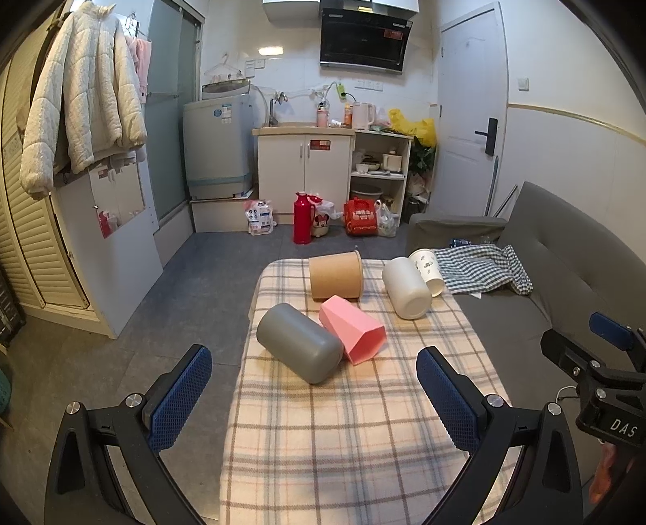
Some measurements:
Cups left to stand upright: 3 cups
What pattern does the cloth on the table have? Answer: It has a plaid pattern of crossing stripes.
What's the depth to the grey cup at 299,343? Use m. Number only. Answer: 0.286
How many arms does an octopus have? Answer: An octopus has eight arms.
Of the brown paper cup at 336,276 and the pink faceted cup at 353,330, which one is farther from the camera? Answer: brown paper cup
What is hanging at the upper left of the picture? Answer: A white quilted jacket is hanging there.
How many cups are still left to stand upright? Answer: 3 cups
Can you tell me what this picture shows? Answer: Several cups lie on a cloth-covered table in a small room with a grey sofa, a kitchen counter and a white door, with dark robot grippers in the foreground.
